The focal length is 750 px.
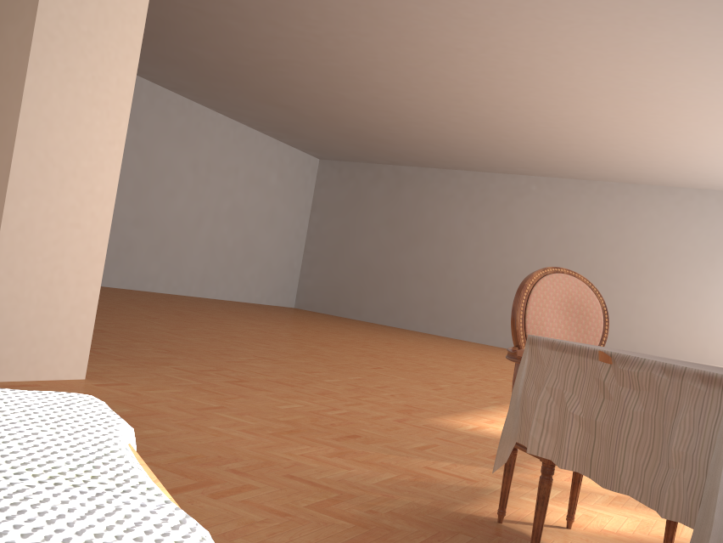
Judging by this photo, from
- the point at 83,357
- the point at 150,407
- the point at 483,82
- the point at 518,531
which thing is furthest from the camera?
the point at 483,82

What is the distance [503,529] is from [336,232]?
17.2m

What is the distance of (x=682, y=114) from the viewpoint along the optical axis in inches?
430

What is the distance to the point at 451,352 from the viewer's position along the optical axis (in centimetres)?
1224

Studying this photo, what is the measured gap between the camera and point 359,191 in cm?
1942

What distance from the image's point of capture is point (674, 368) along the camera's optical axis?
1.57 metres

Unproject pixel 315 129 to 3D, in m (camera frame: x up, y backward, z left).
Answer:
(3.06, -16.33, 1.00)

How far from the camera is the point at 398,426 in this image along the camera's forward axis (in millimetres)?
4264

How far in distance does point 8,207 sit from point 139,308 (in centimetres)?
679

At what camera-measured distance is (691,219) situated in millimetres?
15749

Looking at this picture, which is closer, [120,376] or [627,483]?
[627,483]

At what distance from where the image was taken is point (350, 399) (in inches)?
196

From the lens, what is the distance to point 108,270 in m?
14.1

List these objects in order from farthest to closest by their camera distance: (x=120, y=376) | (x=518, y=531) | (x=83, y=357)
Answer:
1. (x=120, y=376)
2. (x=83, y=357)
3. (x=518, y=531)

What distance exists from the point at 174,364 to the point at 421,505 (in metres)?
2.98

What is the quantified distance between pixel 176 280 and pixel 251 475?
536 inches

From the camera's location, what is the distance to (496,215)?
17691 millimetres

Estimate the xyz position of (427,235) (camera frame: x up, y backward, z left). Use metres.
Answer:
(0.87, -18.43, -1.60)

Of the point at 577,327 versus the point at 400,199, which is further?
the point at 400,199

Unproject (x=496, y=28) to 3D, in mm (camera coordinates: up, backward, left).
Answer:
(2822, -8869, -1564)

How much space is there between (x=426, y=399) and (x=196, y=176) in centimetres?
1143

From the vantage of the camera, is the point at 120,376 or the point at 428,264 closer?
the point at 120,376

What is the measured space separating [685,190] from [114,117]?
47.1 ft
